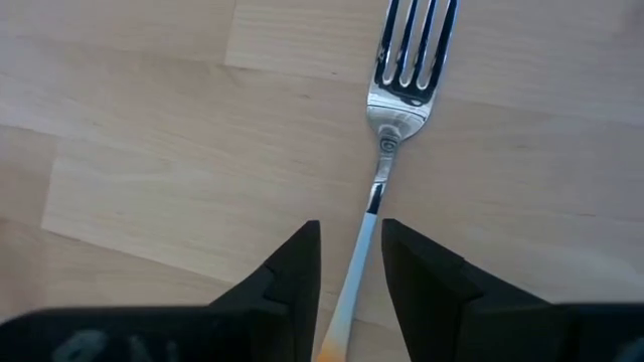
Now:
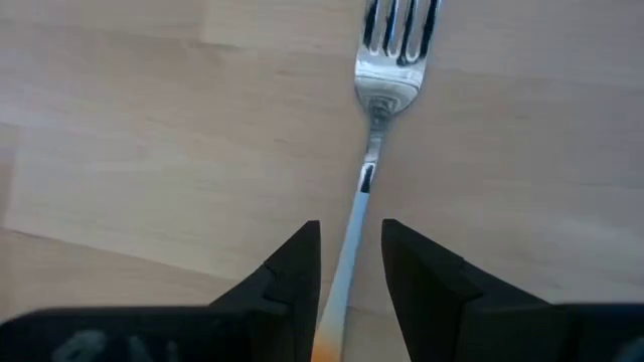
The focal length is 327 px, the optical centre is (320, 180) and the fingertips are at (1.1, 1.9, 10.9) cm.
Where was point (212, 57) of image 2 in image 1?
[233, 79]
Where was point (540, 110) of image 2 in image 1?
[546, 142]
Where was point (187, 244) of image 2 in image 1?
[202, 252]
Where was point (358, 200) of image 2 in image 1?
[367, 220]
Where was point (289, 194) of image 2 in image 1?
[300, 210]
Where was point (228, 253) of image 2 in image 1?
[240, 262]
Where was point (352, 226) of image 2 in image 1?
[360, 247]
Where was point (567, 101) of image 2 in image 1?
[571, 135]
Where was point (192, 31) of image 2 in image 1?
[215, 54]
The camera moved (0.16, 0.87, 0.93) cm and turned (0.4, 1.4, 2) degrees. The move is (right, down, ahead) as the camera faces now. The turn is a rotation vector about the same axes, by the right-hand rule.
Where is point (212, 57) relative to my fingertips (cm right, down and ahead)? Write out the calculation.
In image 1: (233, 79)
Lens distortion: small
With the camera's turn undone = (233, 79) rotated by (-0.4, -1.4, -2) degrees = (221, 84)
Disparity in y = 84 - 57 = 27 px
Pixels from centre = 84 - 180 = -96 px
Depth = (focal length * move down - pixels from centre * move ahead) / disparity = (327 * 0.87 - (-96) * 0.93) / 27 = (284.49 - (-89.28)) / 27 = 373.77 / 27 = 13.8 cm
Right of the camera = (x - centre x) * depth / focal length = (212 - 320) * 13.8 / 327 = -4.6 cm
Down from the camera = (y - centre y) * depth / focal length = (57 - 180) * 13.8 / 327 = -5.2 cm
Offset = (right, down, depth) - fingertips = (-4.6, -5.2, 13.8) - (1.1, 1.9, 10.9) = (-5.7, -7.1, 2.9) cm
Would closing now pinch that exact spot? no
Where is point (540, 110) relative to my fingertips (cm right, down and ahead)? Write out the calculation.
In image 1: (546, 142)
Lens distortion: small
With the camera's turn undone = (546, 142) rotated by (-0.4, -1.4, -2) degrees = (533, 137)
Disparity in y = 137 - 110 = 27 px
Pixels from centre = 137 - 180 = -43 px
Depth = (focal length * move down - pixels from centre * move ahead) / disparity = (327 * 0.87 - (-43) * 0.93) / 27 = (284.49 - (-39.99)) / 27 = 324.48 / 27 = 12.0 cm
Right of the camera = (x - centre x) * depth / focal length = (540 - 320) * 12.0 / 327 = 8.1 cm
Down from the camera = (y - centre y) * depth / focal length = (110 - 180) * 12.0 / 327 = -2.6 cm
Offset = (right, down, depth) - fingertips = (8.1, -2.6, 12.0) - (1.1, 1.9, 10.9) = (7.0, -4.5, 1.1) cm
Would closing now pinch that exact spot? no
